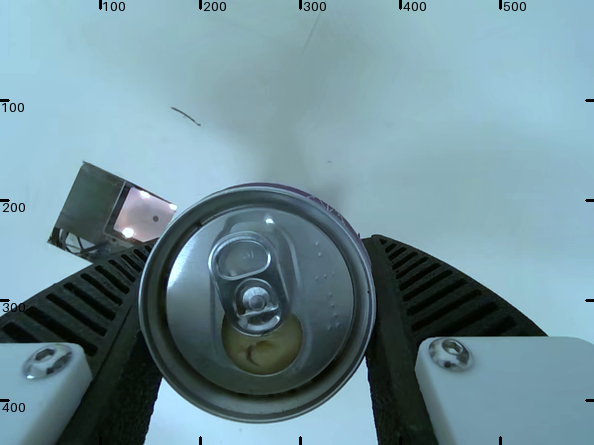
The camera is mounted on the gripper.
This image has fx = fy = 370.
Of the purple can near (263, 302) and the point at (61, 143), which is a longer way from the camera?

point at (61, 143)

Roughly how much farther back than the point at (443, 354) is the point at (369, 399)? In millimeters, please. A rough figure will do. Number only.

175

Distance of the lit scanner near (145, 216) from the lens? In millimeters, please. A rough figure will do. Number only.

240

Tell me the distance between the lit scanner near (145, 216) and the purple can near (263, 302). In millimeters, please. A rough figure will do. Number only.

186

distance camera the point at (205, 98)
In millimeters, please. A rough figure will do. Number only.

237

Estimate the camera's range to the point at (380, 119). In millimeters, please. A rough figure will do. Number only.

233

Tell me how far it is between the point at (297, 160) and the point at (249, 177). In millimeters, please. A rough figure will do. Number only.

34

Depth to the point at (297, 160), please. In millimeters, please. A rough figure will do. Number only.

236

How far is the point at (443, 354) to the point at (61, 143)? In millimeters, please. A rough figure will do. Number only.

266

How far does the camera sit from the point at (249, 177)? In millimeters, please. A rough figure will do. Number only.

237

